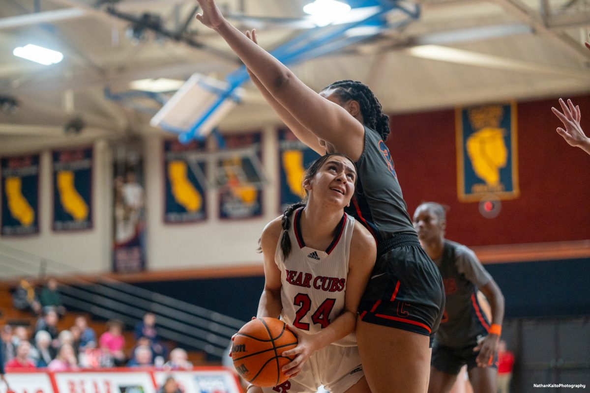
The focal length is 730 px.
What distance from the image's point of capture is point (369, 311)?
343 cm

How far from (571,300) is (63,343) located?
9614mm

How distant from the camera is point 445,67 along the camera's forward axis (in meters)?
16.1

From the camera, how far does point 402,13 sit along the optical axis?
42.9 ft

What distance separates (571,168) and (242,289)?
8011 millimetres

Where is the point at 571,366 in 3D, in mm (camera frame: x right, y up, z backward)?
(4655, -2859, -12367)

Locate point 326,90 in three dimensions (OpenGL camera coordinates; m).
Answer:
(0.16, 0.56, -3.86)

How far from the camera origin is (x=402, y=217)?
3.56 metres

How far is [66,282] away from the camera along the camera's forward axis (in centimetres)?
1967

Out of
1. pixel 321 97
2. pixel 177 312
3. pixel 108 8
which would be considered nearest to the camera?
pixel 321 97

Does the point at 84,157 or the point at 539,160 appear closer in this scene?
the point at 539,160

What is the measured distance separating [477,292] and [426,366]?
8.77 feet

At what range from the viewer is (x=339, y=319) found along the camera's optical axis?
3430mm

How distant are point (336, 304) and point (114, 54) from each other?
1481cm

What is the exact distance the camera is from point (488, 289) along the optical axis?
220 inches

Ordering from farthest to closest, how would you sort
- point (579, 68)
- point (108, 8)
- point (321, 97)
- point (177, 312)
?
1. point (177, 312)
2. point (579, 68)
3. point (108, 8)
4. point (321, 97)

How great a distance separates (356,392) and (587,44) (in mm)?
2208

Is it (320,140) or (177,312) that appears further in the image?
(177,312)

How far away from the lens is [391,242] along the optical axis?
348 cm

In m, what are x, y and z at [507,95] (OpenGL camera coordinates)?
(4.66, 2.23, -16.16)

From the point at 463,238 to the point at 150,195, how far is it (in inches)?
328

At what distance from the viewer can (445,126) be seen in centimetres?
1692

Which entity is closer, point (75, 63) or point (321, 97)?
point (321, 97)
